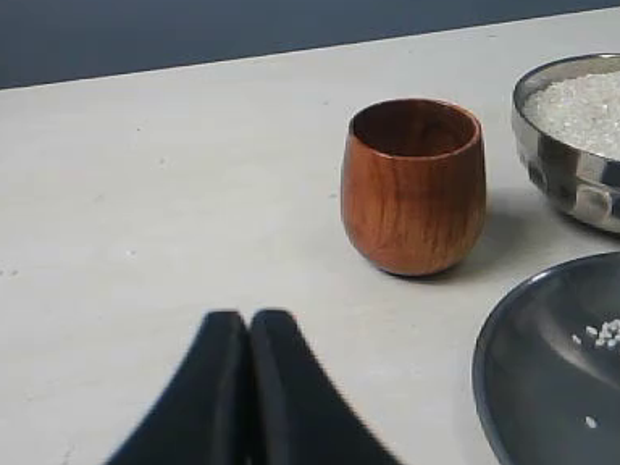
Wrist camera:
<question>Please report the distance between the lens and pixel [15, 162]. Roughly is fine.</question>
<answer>Looking through the camera, pixel [15, 162] is about 55 cm away.</answer>
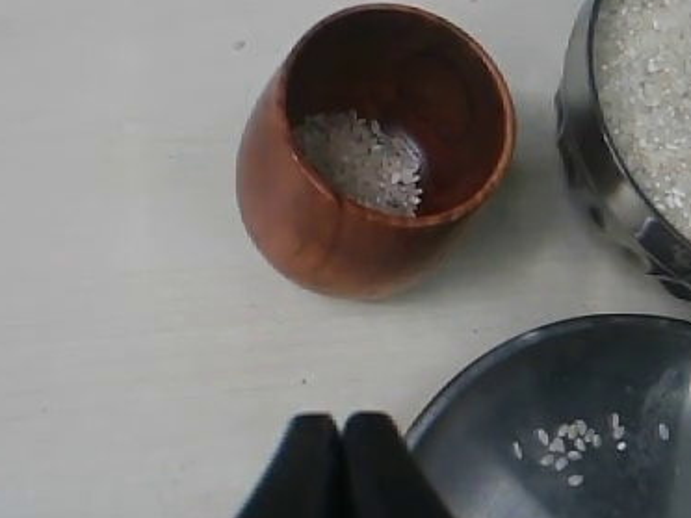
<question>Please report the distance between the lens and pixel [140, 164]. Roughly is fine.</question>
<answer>Looking through the camera, pixel [140, 164] is about 30 cm away.</answer>
